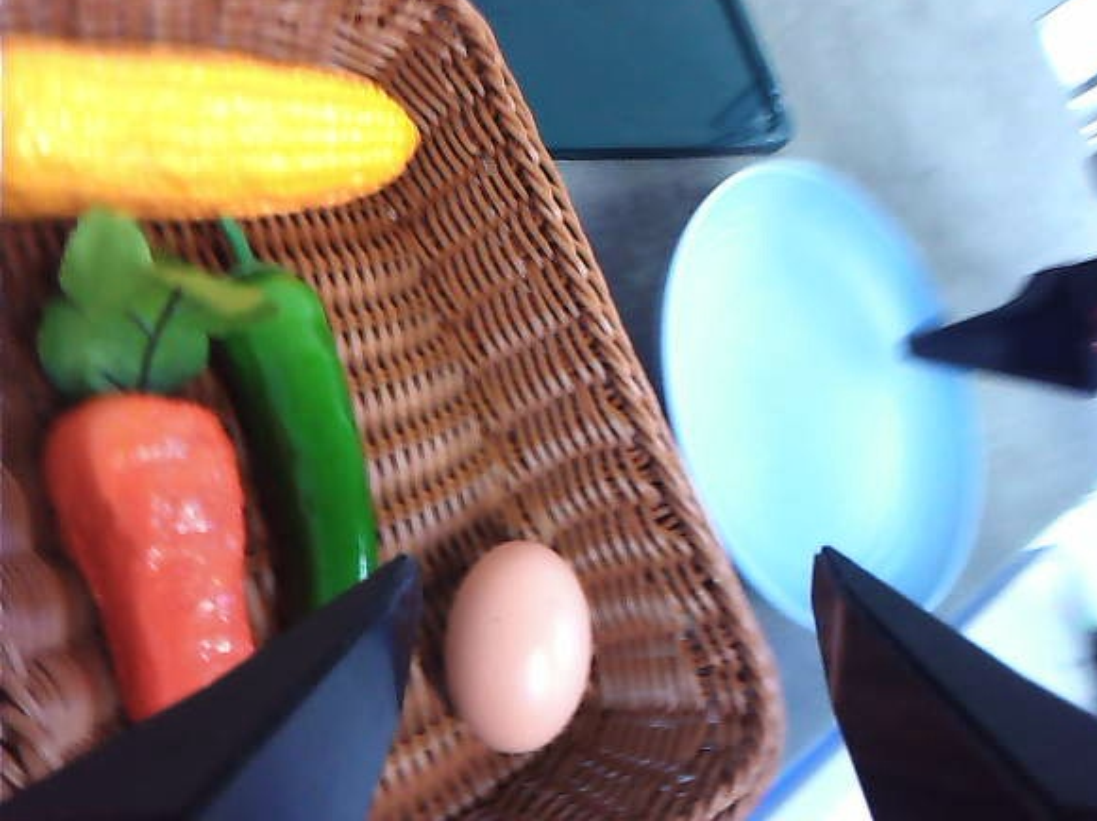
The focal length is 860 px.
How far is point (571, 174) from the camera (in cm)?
40.1
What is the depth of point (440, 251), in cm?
31.4
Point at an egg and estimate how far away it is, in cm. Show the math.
Pixel: (518, 636)
Edge pixels: (446, 647), (591, 647)
Size in the image = 591 - 446 = 145 px
Physical size ≈ 4.3 cm
Depth = focal length · physical size / size in the image = 860 · 4.3 / 145 = 25.5 cm
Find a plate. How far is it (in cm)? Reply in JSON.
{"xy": [820, 435], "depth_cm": 44.3}
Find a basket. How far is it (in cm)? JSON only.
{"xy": [510, 419], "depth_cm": 30.7}
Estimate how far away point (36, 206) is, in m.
0.219
